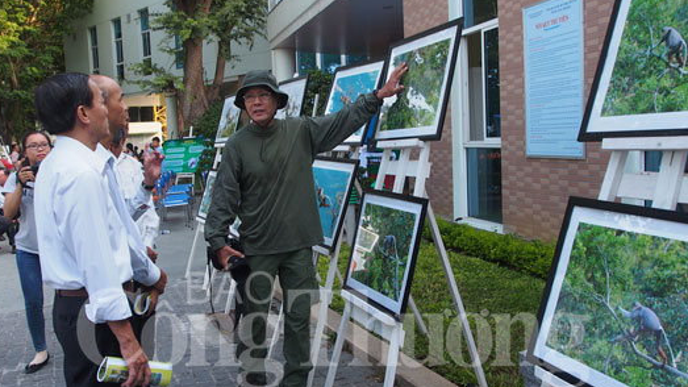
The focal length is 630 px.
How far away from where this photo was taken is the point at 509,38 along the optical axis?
25.0 ft

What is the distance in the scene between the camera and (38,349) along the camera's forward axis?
16.5ft

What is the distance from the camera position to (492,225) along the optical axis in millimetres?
8494

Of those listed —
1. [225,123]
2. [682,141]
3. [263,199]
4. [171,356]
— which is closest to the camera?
[682,141]

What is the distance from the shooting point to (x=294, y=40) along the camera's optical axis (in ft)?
63.6

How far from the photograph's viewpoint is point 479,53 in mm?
8749

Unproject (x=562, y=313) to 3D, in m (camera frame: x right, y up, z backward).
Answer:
(0.87, -0.48, -2.52)

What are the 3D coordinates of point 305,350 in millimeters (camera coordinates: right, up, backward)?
(-244, -999, -3960)

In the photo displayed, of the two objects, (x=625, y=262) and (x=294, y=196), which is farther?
(x=294, y=196)

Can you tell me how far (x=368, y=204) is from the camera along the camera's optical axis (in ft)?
12.8

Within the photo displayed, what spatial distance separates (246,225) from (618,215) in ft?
7.69

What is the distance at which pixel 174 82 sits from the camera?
72.8ft

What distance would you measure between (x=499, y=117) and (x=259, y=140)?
16.4 ft

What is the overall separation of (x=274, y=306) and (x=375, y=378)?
2296 millimetres

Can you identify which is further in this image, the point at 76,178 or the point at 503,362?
the point at 503,362

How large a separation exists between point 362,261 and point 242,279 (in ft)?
2.61

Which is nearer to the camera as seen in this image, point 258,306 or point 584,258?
point 584,258

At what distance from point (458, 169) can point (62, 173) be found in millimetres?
7235

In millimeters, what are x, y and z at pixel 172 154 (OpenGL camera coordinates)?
(-4031, 912, -14630)

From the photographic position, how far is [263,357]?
420cm

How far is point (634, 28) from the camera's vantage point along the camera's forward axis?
2603 millimetres

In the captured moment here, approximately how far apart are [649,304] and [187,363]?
3795 millimetres

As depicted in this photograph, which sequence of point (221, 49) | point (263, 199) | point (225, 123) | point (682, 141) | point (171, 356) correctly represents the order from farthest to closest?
point (221, 49) > point (225, 123) > point (171, 356) > point (263, 199) > point (682, 141)
